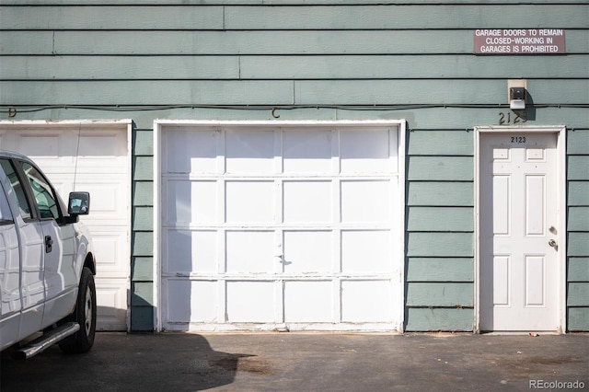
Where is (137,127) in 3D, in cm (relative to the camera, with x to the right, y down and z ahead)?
(-172, -75, 934)

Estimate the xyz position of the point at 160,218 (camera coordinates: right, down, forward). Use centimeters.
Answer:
(-147, 25, 938)

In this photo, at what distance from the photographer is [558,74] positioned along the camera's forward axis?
9.34 m

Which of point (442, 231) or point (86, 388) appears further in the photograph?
point (442, 231)

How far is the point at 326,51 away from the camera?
9.34 metres

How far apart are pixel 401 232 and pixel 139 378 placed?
3539mm

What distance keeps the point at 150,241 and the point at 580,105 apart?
194 inches

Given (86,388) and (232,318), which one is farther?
(232,318)

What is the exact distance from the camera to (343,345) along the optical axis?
8.69 metres

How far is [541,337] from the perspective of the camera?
9180 millimetres

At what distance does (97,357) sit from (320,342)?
230 centimetres

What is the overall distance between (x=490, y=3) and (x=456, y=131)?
1451mm

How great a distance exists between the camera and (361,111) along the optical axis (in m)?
9.34

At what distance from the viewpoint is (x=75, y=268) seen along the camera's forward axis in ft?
25.2

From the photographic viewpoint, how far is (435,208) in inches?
368

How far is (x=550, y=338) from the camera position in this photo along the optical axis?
29.9 ft

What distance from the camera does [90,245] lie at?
8.43 m

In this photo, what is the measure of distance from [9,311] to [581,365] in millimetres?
4956

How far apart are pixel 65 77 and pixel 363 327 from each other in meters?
4.28

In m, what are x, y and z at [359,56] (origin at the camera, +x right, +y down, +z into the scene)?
(0.71, -1.53, 9.34)

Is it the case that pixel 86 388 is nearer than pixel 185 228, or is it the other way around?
pixel 86 388
